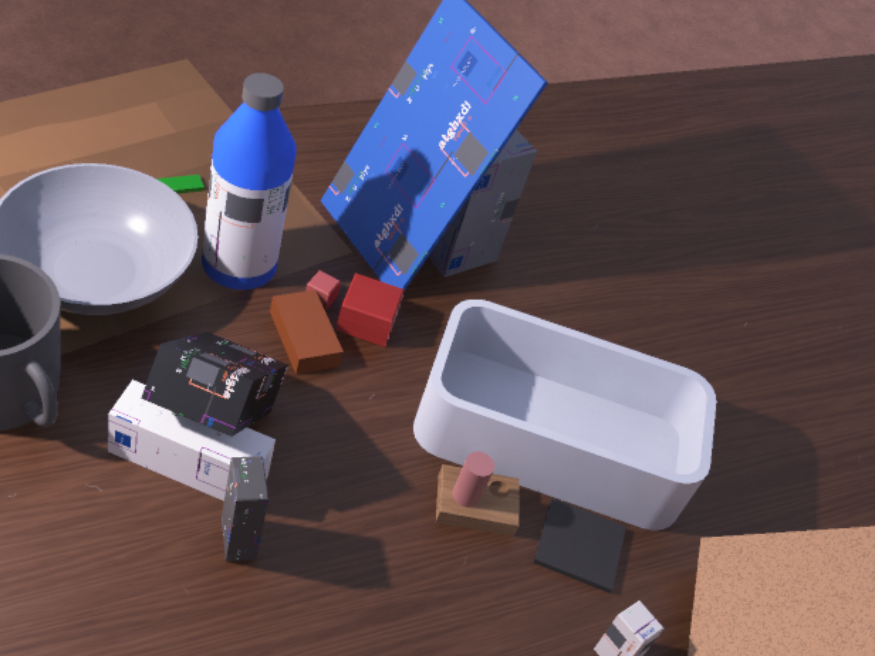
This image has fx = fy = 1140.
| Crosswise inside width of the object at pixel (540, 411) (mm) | 103 |
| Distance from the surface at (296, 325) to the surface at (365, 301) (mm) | 62 |
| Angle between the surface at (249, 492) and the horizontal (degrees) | 2 |
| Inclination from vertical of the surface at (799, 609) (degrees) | 51 |
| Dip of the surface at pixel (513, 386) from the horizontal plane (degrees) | 0 |
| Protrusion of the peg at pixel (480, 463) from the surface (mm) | 41 |
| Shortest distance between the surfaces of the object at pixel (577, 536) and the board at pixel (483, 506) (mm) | 19 |
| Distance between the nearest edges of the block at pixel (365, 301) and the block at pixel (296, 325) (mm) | 10 |
